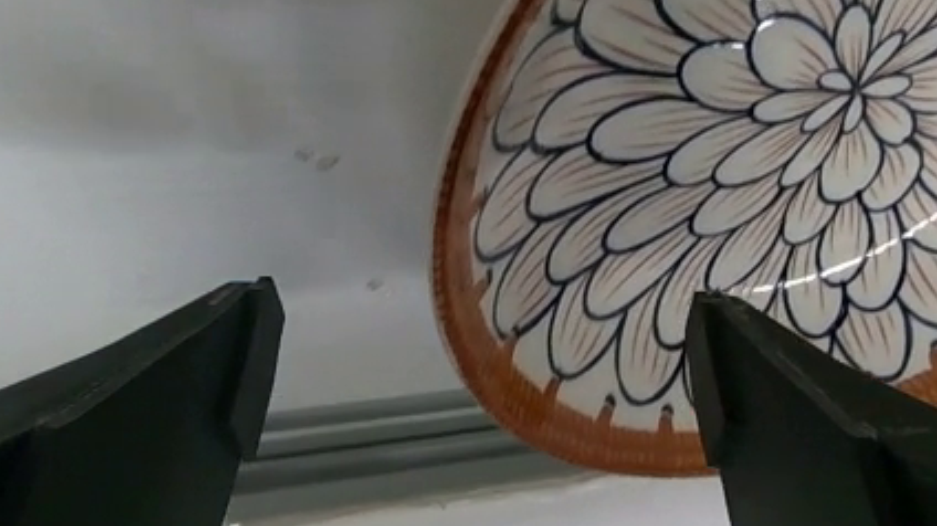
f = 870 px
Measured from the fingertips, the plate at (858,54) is 100 millimeters away.
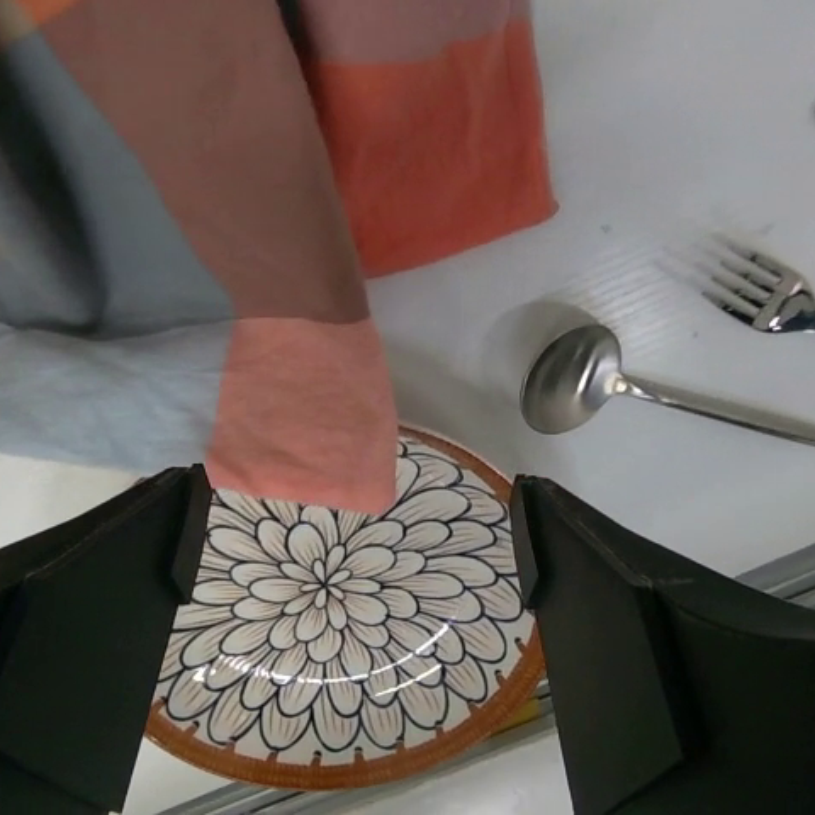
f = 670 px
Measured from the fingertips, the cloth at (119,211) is 144 millimeters away.
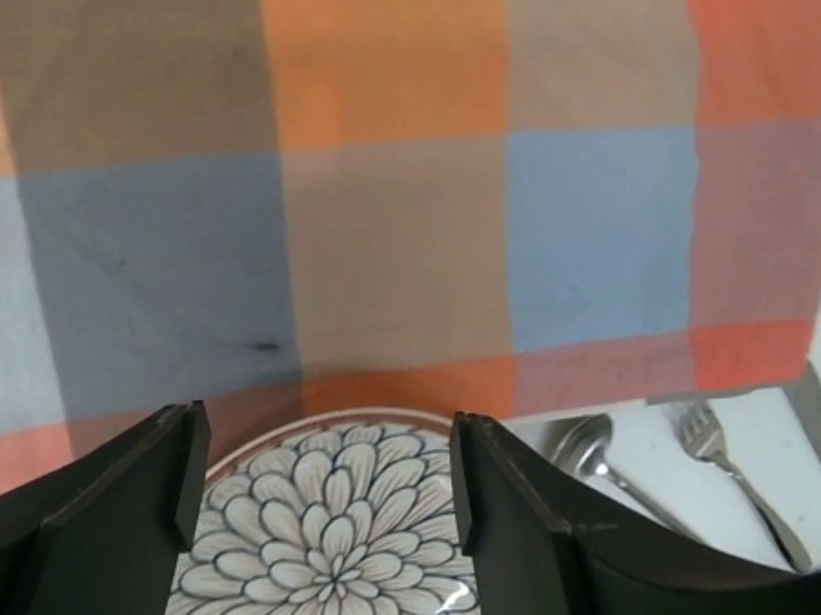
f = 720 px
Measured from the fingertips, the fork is 335 millimeters away.
